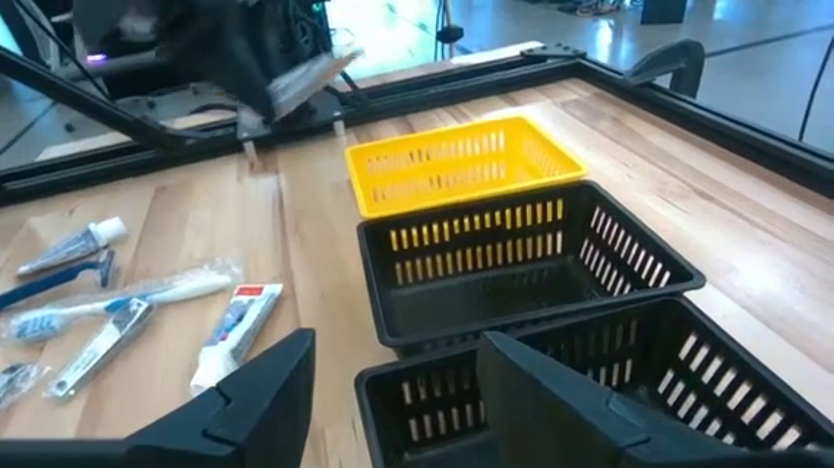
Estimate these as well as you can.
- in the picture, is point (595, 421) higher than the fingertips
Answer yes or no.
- No
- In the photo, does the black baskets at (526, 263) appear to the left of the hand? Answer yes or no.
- No
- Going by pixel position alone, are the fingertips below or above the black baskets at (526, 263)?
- Below
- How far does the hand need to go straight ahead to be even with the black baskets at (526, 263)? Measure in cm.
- 20.8cm
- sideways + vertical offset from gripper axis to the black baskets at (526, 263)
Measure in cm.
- 10.1cm to the right, then 5.6cm down
